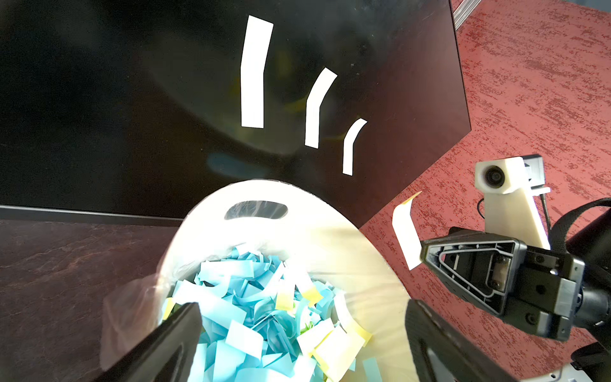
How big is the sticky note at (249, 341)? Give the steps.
True size ≈ 3.3 cm
Edge pixels: (228, 331), (262, 348)
Size in pixels = √((262 − 228)² + (348 − 331)²) = 38 px
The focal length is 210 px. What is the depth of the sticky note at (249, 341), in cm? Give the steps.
Depth = focal length × true size / size in pixels = 210 × 3.3 / 38 = 18.2 cm
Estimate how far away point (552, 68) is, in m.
0.602
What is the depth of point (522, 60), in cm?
64.7
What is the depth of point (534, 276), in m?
0.178
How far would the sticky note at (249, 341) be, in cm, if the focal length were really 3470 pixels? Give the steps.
Depth = focal length × true size / size in pixels = 3470 × 3.3 / 38 = 301.3 cm
